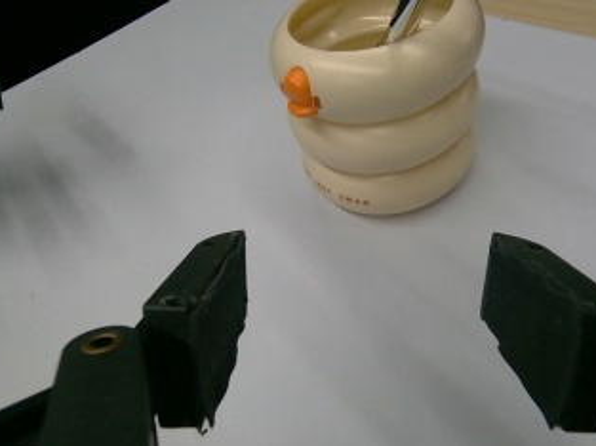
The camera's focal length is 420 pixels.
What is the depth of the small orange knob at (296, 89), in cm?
17.5
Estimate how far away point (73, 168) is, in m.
0.344
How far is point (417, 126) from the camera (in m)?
0.190
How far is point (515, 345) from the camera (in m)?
0.086
